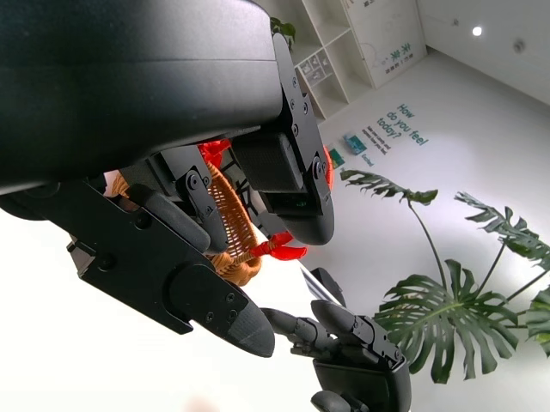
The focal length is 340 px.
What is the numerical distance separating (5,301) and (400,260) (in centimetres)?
281.1

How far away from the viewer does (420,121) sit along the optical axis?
3408 mm

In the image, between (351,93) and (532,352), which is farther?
(351,93)

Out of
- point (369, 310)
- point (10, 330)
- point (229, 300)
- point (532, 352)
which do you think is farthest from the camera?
point (369, 310)

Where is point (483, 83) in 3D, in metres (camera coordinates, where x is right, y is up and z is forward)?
(1.963, 1.182, 3.250)

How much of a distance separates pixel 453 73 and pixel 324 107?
146.5 cm

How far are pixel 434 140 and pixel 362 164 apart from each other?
0.712m

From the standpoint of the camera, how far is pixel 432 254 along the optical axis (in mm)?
2654

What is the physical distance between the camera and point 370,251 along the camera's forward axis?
114.90 inches

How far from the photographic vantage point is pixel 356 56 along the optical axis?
3.860 m

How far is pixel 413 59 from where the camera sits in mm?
3917

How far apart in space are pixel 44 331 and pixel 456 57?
4.172 m

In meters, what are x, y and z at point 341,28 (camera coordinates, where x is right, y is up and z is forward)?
(0.672, 1.928, 3.673)

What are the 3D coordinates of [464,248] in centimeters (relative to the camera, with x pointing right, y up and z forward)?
(140.0, -32.2, 256.4)

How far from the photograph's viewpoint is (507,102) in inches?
118.90

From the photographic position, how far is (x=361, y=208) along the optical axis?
3.197 meters

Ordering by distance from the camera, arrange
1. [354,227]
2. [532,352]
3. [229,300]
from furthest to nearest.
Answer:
[354,227] > [532,352] > [229,300]

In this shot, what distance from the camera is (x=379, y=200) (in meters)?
3.148

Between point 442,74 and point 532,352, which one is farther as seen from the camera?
point 442,74

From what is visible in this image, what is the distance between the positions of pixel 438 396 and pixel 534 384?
21.02 inches

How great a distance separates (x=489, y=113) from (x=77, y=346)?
3594 mm

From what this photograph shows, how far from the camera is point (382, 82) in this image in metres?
4.013

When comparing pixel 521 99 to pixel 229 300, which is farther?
pixel 521 99
